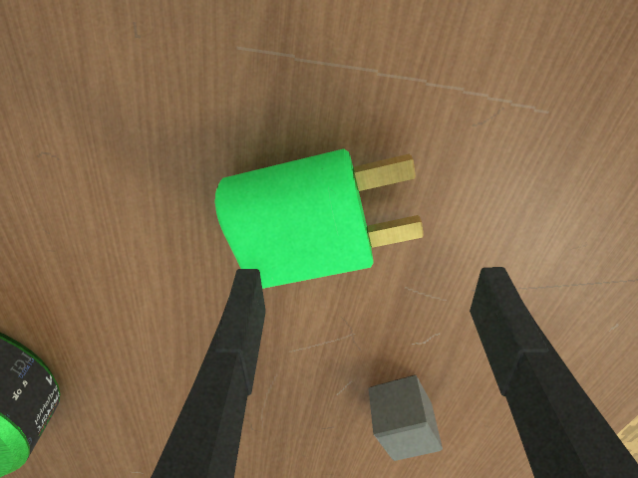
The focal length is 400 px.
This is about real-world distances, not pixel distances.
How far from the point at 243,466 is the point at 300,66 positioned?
0.787 feet

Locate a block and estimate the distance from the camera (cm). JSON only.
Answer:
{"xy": [404, 418], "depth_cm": 18.1}

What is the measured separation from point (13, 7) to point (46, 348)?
144 mm

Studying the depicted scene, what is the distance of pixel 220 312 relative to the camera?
0.562 ft

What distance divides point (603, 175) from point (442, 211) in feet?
0.17

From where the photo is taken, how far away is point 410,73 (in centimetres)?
11.4

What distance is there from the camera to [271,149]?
0.13m

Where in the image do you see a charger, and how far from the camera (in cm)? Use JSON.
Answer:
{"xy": [309, 216], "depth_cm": 11.5}

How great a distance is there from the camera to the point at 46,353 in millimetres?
188

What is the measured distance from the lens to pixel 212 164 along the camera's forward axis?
0.13m

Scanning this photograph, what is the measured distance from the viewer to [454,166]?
0.430ft

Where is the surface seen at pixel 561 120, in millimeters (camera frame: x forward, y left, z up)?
(122, -73, 36)

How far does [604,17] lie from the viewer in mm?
106

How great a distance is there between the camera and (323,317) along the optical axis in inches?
6.81

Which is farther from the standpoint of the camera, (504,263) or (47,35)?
(504,263)

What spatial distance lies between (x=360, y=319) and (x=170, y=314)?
0.265 ft

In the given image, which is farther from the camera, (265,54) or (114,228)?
(114,228)

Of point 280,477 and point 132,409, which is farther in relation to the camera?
point 280,477

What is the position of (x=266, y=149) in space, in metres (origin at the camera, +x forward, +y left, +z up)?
(0.128, 0.017, 0.028)
